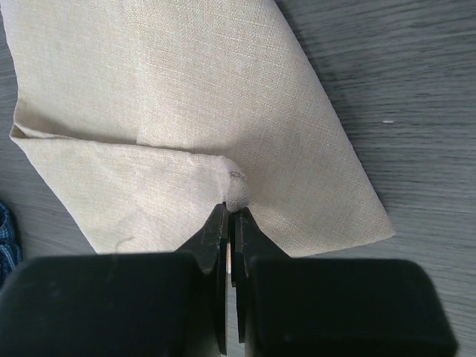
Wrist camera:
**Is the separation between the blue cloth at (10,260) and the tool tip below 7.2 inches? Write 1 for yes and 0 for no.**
1

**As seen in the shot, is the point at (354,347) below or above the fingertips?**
below

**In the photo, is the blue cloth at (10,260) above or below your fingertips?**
below

